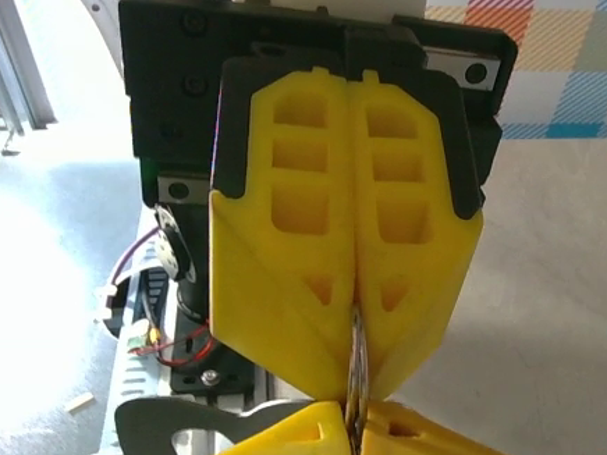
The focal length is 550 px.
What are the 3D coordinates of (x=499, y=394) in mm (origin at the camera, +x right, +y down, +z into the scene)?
(171, 146, 465)

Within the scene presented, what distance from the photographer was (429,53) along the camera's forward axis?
0.142 metres

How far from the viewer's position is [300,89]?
0.368 ft

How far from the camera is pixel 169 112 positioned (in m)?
0.140

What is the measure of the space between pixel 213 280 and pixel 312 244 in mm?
19

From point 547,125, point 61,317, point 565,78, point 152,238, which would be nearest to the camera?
point 61,317

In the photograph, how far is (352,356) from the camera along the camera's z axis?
8.6 cm

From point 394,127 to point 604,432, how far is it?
447 millimetres

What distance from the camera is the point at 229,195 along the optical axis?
0.095 m

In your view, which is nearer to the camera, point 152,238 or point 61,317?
point 61,317

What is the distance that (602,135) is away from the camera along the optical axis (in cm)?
82.6

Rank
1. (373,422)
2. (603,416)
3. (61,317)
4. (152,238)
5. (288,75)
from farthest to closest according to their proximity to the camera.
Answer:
(152,238)
(61,317)
(603,416)
(288,75)
(373,422)

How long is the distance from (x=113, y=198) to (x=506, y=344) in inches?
17.68

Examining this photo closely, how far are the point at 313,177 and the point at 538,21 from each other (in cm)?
70.4

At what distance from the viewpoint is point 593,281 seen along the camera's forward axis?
56.0cm

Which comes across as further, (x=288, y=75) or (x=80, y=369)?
(x=80, y=369)

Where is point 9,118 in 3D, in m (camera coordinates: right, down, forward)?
(-0.368, -0.136, 0.713)

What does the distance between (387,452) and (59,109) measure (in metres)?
0.757

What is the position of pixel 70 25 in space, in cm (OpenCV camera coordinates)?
(-27.0, -23.5, 65.5)

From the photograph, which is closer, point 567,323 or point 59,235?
point 567,323

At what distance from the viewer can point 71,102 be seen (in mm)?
724

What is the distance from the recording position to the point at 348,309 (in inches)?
3.51

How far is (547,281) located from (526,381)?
0.131 meters
